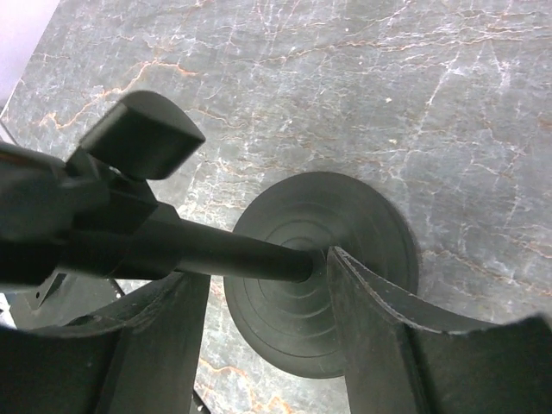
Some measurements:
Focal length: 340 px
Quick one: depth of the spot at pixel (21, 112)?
Around 45 cm.
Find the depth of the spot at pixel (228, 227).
Around 23 cm.
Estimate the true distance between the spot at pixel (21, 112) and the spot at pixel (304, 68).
Around 43 cm.
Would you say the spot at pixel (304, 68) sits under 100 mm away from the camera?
No.
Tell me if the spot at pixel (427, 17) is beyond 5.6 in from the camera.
Yes.
